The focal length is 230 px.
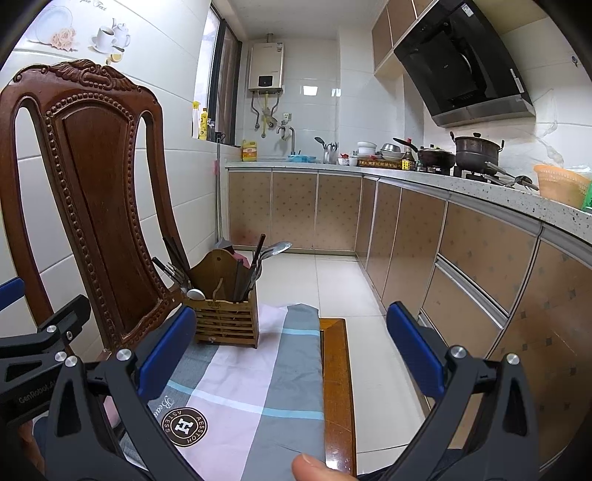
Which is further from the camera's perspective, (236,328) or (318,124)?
(318,124)

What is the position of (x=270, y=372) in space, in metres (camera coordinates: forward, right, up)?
(0.380, -0.044, -0.250)

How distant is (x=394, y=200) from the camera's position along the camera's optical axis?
1.159 meters

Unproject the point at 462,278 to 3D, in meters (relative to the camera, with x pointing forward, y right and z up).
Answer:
(0.552, 0.519, -0.116)

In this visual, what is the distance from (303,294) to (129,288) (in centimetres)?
120.0

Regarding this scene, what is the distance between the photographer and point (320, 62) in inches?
75.87

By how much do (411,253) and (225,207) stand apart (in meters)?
1.478

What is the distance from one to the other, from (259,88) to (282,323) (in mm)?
2328

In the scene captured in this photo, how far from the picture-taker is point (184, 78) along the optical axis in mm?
918

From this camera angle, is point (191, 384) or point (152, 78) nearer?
point (191, 384)

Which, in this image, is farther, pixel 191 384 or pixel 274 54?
pixel 274 54

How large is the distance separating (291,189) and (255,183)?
0.308m

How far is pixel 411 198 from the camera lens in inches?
37.34

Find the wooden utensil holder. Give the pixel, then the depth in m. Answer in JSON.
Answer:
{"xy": [214, 305], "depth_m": 0.403}

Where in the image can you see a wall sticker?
(90,4)

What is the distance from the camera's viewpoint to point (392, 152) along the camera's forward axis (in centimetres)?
160.6

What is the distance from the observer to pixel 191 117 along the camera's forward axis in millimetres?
1118

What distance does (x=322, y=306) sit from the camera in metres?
1.335

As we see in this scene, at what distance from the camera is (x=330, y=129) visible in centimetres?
218.9
